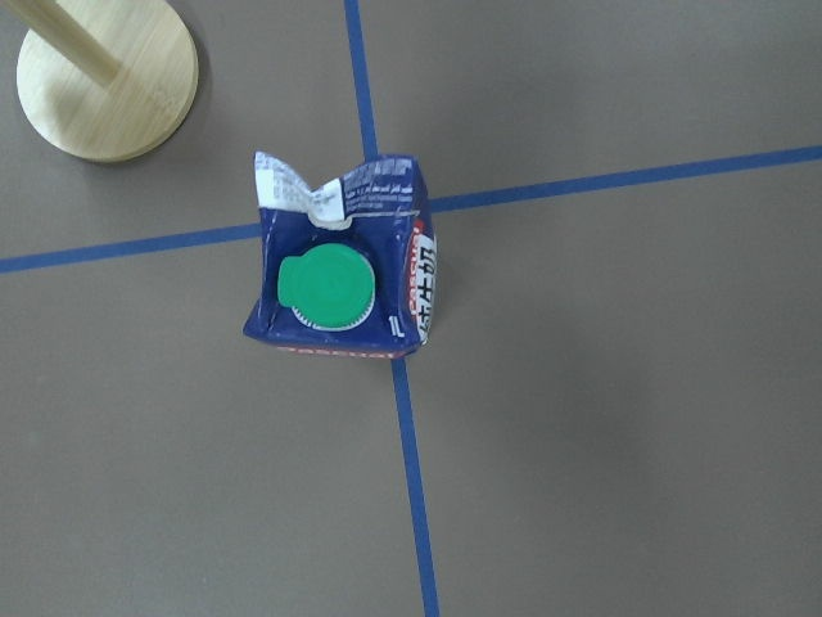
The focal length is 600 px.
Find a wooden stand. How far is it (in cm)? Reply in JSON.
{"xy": [107, 97], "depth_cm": 41.7}
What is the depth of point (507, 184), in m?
0.422
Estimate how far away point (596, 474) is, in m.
0.410
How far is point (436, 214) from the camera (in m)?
0.423
